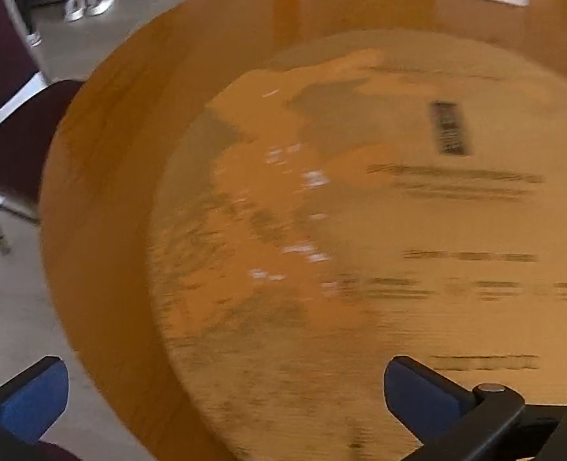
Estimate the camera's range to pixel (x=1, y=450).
Approximately 65 mm.
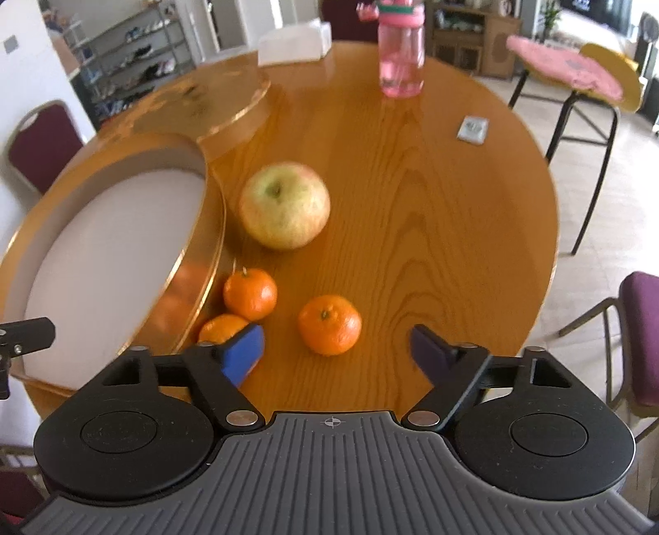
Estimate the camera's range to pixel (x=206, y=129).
Approximately 370 mm.
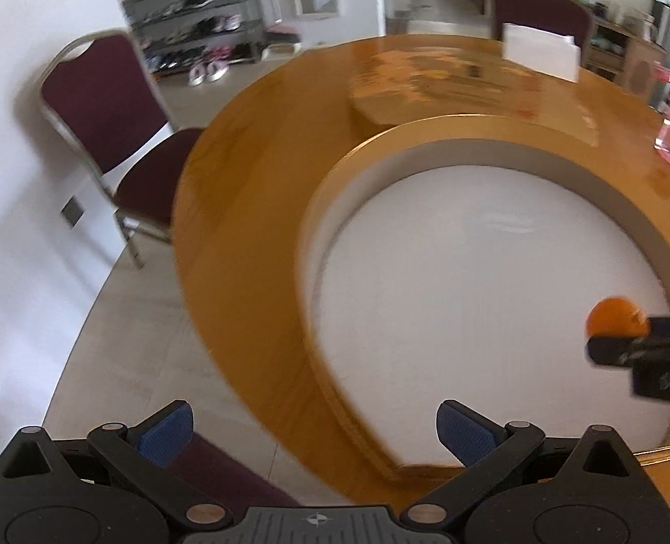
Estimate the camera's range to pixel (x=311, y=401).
Approximately 254 mm.
